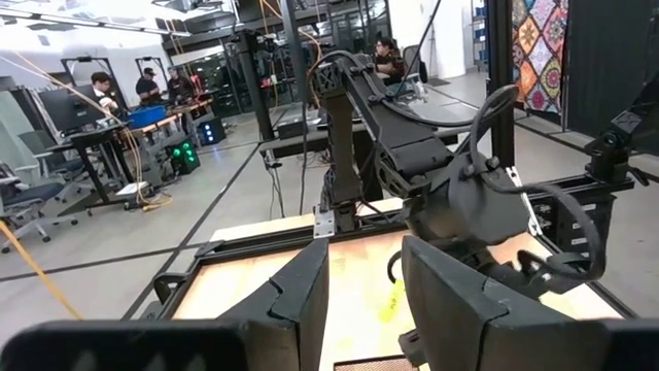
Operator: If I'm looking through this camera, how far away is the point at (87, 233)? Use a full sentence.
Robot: The distance from the camera to the point at (87, 233) is 3.50 m.
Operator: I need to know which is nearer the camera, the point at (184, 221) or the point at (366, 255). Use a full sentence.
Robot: Comparing the point at (184, 221) with the point at (366, 255), the nearer to the camera is the point at (366, 255).
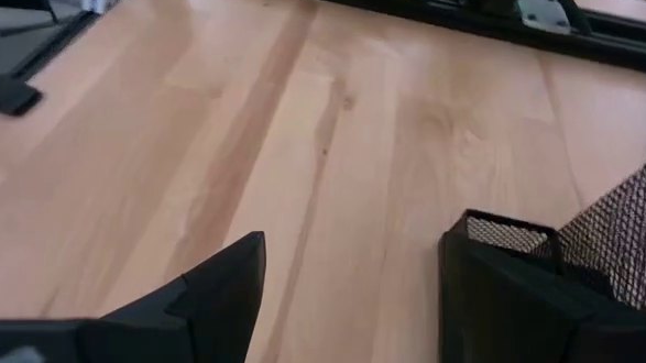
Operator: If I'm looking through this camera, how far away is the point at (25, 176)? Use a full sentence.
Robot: The distance from the camera to the point at (25, 176) is 0.21 m.
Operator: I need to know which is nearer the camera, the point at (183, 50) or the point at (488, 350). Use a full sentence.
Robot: Comparing the point at (183, 50) with the point at (488, 350), the nearer to the camera is the point at (488, 350).
